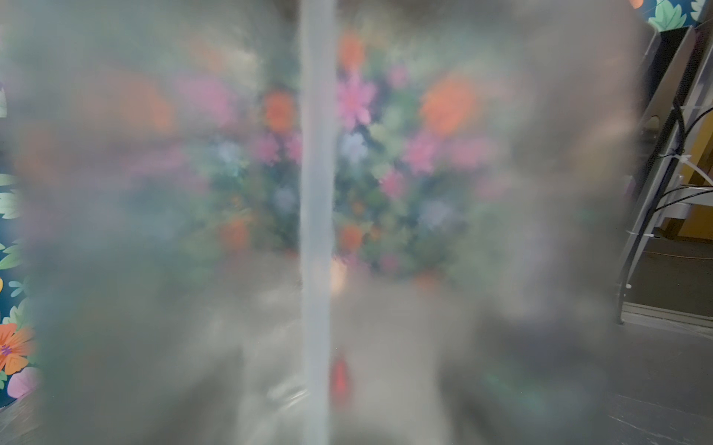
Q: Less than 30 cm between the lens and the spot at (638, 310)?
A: Nope.
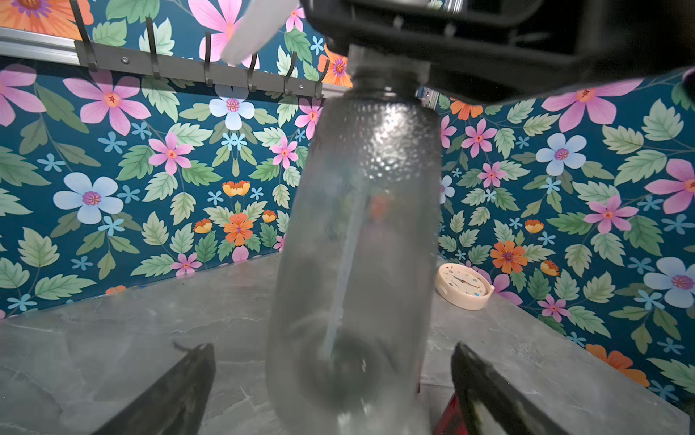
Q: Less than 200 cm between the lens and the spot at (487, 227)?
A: Yep.
